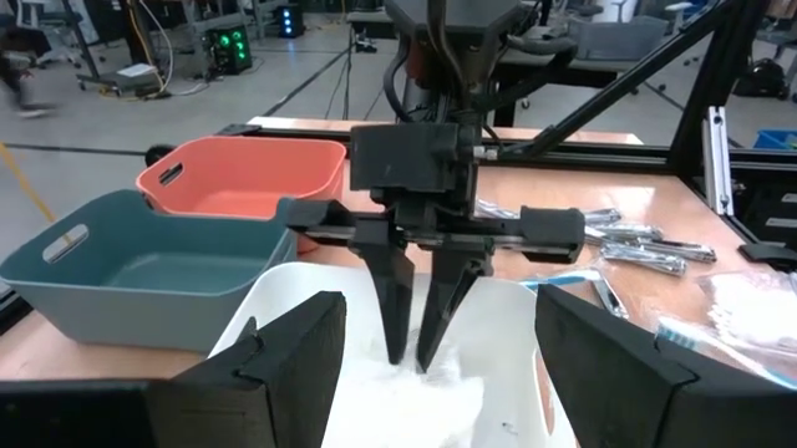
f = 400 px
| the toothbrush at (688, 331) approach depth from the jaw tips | 17.8 cm |
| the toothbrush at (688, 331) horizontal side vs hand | right |
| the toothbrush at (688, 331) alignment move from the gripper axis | 22.0 cm to the right / 13.3 cm down |
